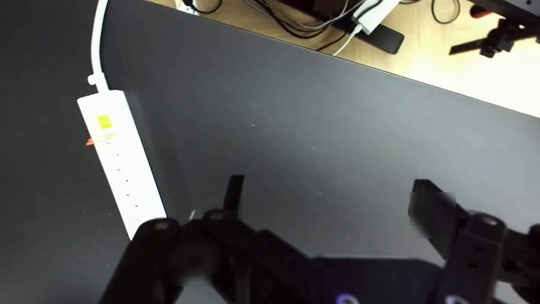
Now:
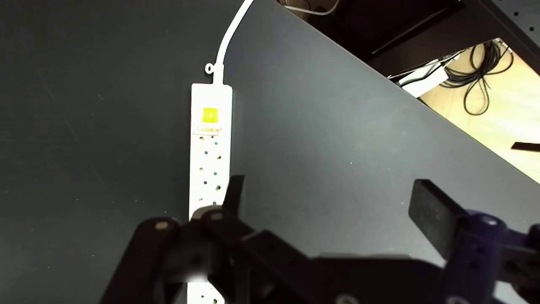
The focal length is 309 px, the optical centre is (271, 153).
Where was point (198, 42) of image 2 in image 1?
[75, 58]
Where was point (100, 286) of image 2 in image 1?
[81, 289]
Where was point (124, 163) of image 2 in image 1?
[58, 184]
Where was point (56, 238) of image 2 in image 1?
[32, 260]
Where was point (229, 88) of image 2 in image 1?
[118, 91]
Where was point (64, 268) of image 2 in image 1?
[48, 282]
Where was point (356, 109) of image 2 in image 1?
[237, 73]
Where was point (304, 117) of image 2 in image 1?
[192, 96]
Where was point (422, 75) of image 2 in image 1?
[376, 0]
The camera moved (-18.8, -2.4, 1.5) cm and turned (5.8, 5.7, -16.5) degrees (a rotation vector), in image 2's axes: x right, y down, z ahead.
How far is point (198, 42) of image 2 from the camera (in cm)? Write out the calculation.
Match in image 1: (75, 58)
Lens distortion: small
With the camera's turn undone = (75, 58) rotated by (-5.8, -5.7, 16.5) degrees = (70, 29)
Shift in x = 70 - 198 = -128 px
Pixels from centre = 70 - 271 = -201 px
Depth = (focal length · move right - pixels from centre · move ahead) / shift = (309 · (-18.8) - (-201) · 1.5) / (-128) = (-5809.2 - (-301.5)) / (-128) = -5507.7 / (-128) = 43.0 cm
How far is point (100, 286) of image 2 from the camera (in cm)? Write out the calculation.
Match in image 1: (81, 289)
Lens distortion: small
With the camera's turn undone = (81, 289) rotated by (-5.8, -5.7, 16.5) degrees = (-15, 267)
Shift in x = -15 - 100 = -115 px
Pixels from centre = -15 - 271 = -286 px
Depth = (focal length · move right - pixels from centre · move ahead) / shift = (309 · (-18.8) - (-286) · 1.5) / (-115) = (-5809.2 - (-429)) / (-115) = -5380.2 / (-115) = 46.8 cm
